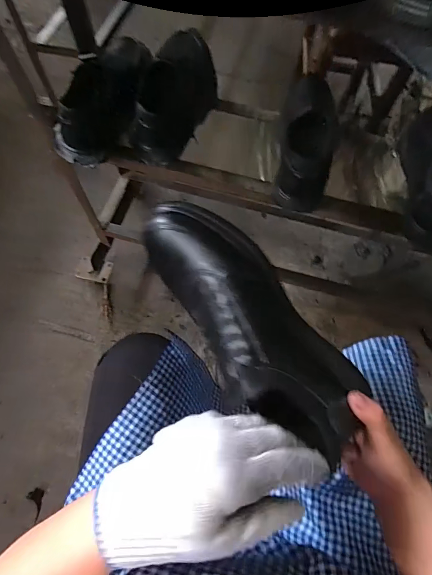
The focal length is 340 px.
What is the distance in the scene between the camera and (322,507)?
40.7cm

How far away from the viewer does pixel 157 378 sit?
0.49m

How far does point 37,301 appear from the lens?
1139 millimetres

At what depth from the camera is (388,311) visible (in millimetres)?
1098

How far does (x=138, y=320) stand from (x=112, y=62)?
671mm

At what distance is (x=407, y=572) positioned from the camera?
12.57 inches

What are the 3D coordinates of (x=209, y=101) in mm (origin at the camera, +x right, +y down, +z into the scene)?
(-13, -367, 678)

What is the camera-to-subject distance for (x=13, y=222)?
3.826 ft

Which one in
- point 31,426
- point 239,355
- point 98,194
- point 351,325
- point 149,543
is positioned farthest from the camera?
point 98,194

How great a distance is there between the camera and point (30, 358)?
976 mm

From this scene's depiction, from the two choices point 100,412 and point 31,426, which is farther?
point 31,426

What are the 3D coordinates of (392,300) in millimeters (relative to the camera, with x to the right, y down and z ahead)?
(562, 42, 1100)

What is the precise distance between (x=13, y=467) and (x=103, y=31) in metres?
1.29

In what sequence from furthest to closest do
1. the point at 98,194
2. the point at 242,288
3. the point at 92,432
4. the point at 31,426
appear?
the point at 98,194
the point at 31,426
the point at 92,432
the point at 242,288

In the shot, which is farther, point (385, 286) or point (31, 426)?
point (385, 286)

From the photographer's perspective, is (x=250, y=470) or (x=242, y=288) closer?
(x=250, y=470)

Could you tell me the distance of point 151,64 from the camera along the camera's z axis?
60.1cm

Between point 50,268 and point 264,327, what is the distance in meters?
1.02

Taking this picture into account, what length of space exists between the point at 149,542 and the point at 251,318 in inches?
7.21

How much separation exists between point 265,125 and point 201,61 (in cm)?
17.0

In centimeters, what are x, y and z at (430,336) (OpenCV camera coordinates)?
(66.3, 15.1, 106.8)

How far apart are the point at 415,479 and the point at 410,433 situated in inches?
5.29

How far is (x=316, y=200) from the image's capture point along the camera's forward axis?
0.57 meters
